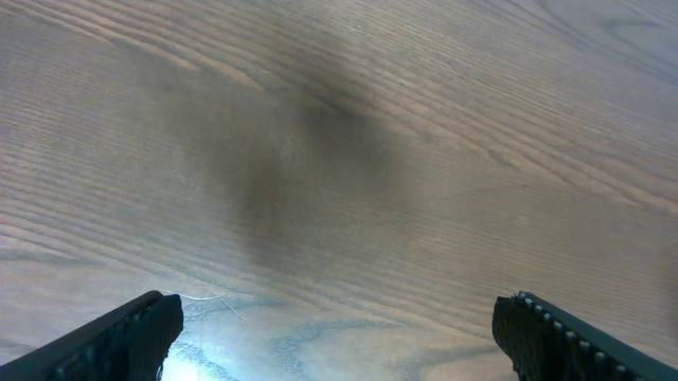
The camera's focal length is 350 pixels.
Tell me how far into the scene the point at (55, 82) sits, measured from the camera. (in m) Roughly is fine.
0.28
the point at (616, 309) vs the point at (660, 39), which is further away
point at (660, 39)
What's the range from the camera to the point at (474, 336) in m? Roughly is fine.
0.32
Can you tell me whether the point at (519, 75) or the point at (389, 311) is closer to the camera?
point at (389, 311)
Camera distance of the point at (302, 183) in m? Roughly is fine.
0.31
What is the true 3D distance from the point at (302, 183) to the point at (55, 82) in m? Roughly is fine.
0.22
